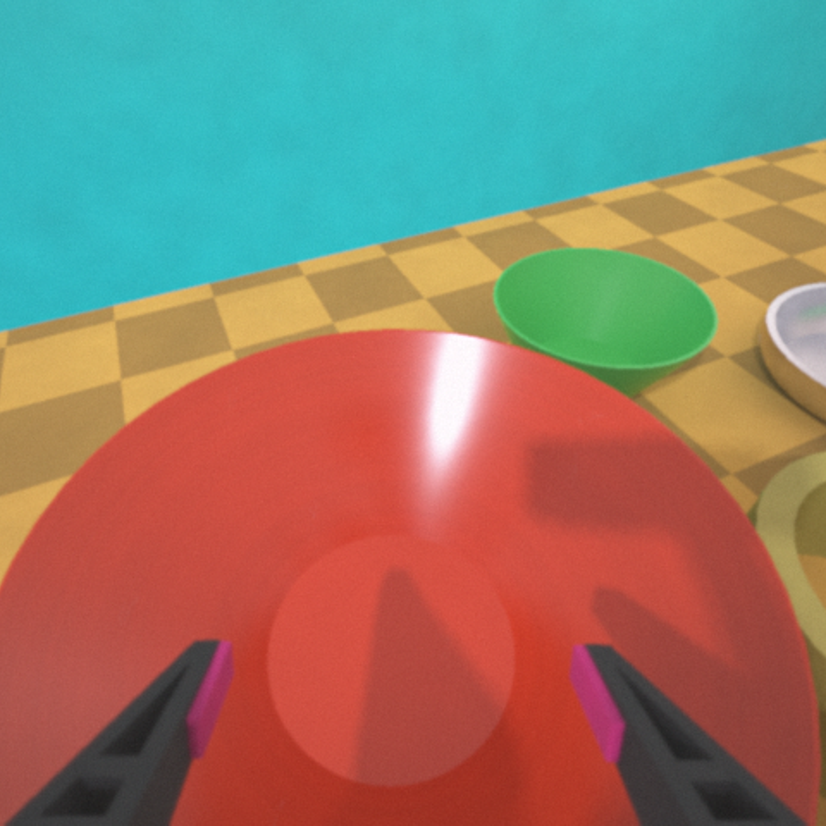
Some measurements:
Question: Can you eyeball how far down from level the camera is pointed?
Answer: 45 degrees

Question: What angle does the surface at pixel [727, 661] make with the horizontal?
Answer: 45 degrees

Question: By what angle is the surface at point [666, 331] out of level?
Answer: 63 degrees

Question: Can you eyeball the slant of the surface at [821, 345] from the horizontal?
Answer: 0 degrees

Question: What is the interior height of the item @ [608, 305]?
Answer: 40 millimeters

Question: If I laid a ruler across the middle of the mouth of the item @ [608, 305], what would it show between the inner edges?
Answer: 92 millimeters

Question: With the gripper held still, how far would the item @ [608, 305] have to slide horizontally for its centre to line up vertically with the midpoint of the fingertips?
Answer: 190 millimeters

